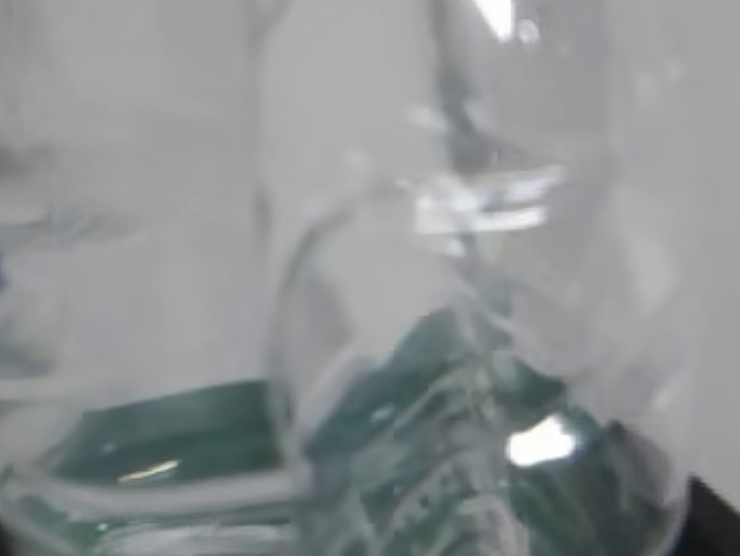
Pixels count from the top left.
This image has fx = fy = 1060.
Q: Determine whether the spot at pixel (725,409) is positioned farther from the camera than the spot at pixel (695,509).
A: Yes.
Q: Estimate the distance between the camera and the spot at pixel (717,438). Report lengths in inches.
A: Around 13.0 inches.
Q: Is the spot at pixel (704,425) in excess of 7 inches from the lens?
A: Yes.
Q: How far is the spot at pixel (719,427) from where the picture was taken (inches)?
A: Around 13.0 inches.
Q: is the spot at pixel (734,470) closer than 20 inches to the camera
A: Yes.
Q: What is the distance between the spot at pixel (734,470) and the spot at pixel (717,438), measured point to point (inches)?
A: Around 0.4 inches.
